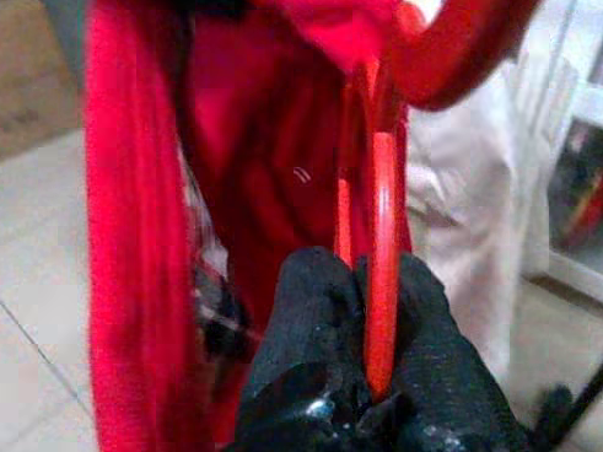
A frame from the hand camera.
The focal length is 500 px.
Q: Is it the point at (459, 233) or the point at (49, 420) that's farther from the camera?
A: the point at (49, 420)
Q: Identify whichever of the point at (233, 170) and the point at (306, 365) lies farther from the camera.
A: the point at (233, 170)
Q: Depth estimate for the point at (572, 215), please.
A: 92.7cm
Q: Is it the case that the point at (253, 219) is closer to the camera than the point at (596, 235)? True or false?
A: true
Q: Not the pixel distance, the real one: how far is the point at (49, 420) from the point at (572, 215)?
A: 103.2cm
